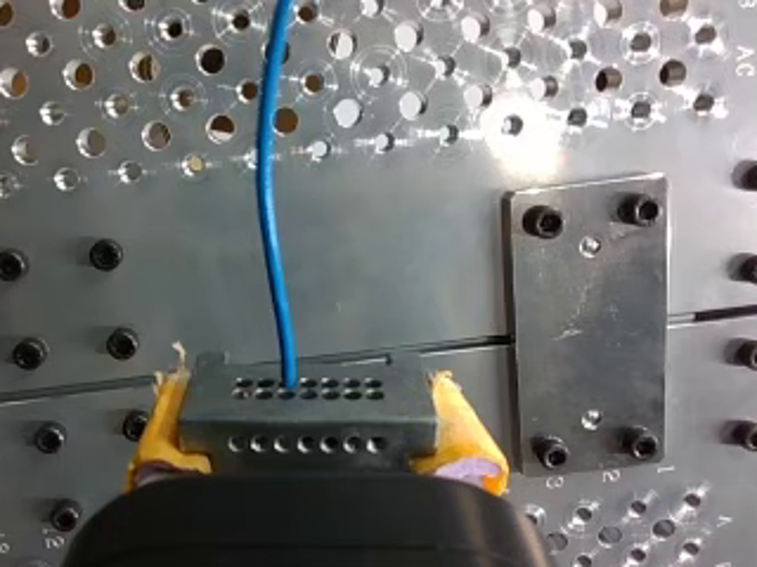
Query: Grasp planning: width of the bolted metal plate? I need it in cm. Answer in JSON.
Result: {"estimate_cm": 5.1}
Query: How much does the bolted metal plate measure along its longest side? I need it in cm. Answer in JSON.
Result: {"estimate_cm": 10.0}
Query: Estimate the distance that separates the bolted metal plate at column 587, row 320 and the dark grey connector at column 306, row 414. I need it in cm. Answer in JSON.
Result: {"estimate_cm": 15.9}
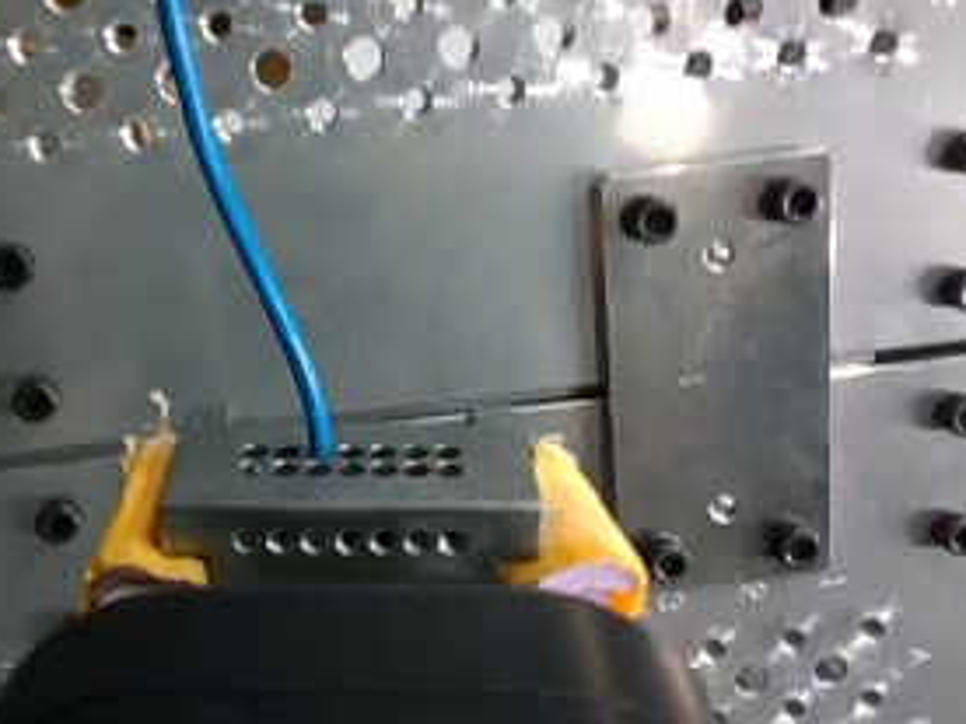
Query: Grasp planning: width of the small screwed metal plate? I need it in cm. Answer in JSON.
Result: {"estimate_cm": 5.1}
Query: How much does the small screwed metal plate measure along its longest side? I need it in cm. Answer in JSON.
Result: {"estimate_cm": 10.0}
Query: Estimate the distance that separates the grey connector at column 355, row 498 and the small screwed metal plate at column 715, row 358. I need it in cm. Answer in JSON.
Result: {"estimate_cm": 15.5}
